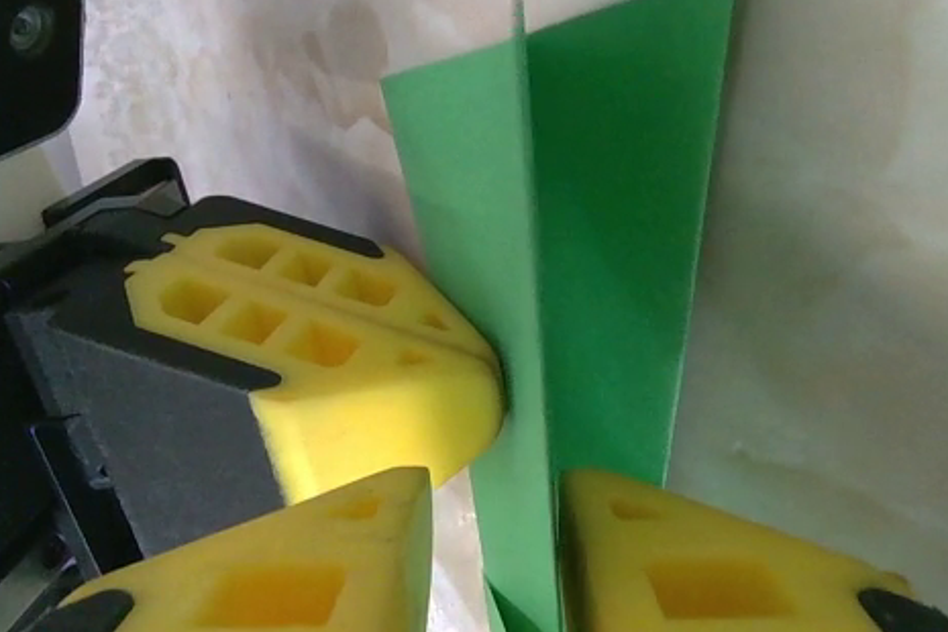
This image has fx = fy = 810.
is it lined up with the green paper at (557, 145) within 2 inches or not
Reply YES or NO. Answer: YES
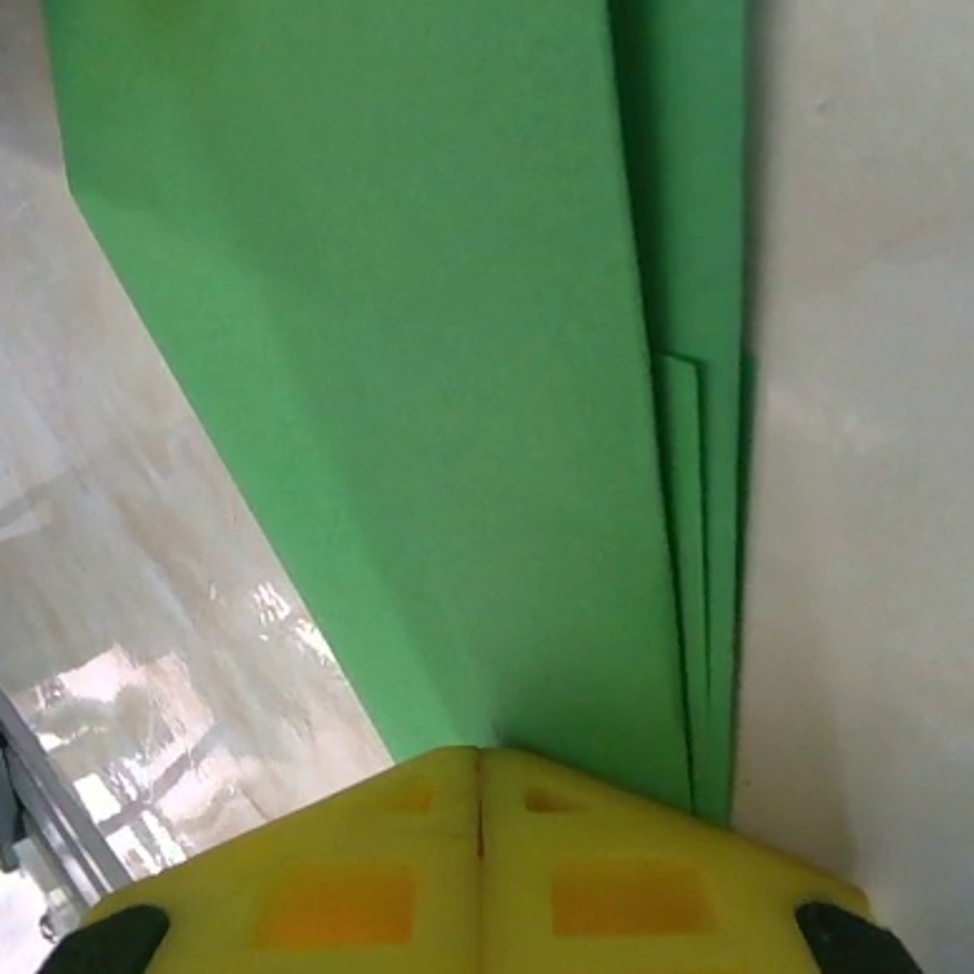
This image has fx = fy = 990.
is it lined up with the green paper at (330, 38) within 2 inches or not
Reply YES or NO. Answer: NO
